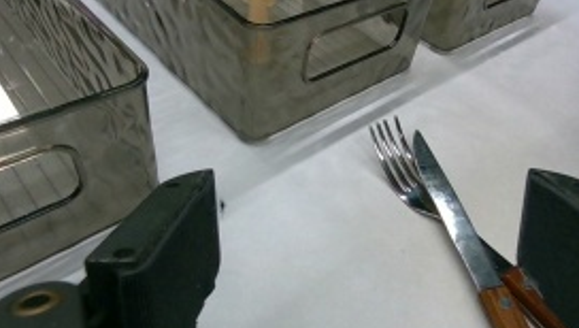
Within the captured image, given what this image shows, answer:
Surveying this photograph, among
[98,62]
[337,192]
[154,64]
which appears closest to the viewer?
[98,62]

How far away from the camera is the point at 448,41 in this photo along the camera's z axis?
34.8 cm

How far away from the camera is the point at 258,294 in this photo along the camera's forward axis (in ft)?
0.670

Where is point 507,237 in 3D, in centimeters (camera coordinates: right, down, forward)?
(11.7, 3.9, 23.7)

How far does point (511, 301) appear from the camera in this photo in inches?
7.78

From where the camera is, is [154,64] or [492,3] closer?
[154,64]

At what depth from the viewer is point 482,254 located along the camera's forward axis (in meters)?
0.218

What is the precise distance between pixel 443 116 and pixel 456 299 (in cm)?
13.6

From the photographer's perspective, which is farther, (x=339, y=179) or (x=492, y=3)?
(x=492, y=3)

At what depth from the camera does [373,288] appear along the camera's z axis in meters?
0.210

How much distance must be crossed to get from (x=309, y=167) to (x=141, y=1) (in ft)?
0.486

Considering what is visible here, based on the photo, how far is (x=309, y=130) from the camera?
0.921 feet

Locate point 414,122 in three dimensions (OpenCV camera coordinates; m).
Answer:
(0.081, -0.027, 0.296)

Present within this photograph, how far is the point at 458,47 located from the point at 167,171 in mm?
253

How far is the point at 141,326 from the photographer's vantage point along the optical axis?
0.225 ft

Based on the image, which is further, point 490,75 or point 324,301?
point 490,75

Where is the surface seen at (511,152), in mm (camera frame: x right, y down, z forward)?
(143, -8, 285)

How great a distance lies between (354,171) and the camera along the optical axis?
261 millimetres

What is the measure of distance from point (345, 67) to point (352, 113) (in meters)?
0.033

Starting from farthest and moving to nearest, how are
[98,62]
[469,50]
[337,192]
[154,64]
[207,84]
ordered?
[469,50] > [154,64] > [207,84] > [337,192] > [98,62]

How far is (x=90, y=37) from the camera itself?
216 mm

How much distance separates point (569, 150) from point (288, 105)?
190mm

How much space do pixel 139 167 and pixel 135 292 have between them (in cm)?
14.8
